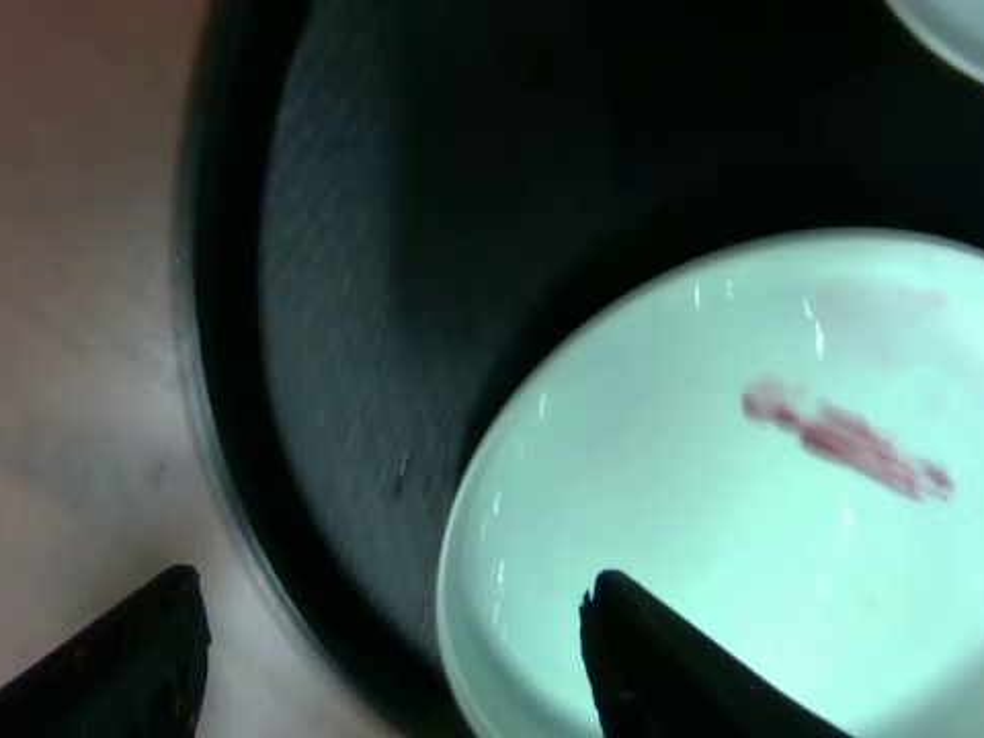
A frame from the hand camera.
| the round black tray at (468, 160) sideways distance from gripper | Right by 0.018 m. |
| tool tip to the round black tray at (468, 160) along axis | 0.094 m. |
